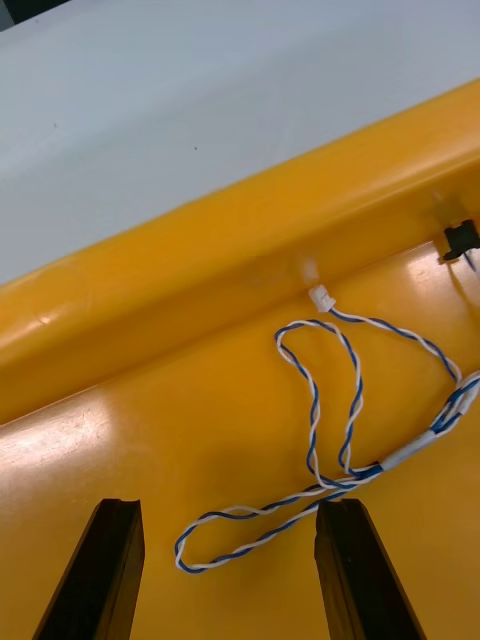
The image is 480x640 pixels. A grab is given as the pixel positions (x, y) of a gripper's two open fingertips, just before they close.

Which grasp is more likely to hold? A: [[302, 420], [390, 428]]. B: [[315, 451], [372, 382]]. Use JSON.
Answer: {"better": "A", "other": "slips"}

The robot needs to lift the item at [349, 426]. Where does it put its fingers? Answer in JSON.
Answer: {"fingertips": [[284, 423], [408, 436]]}

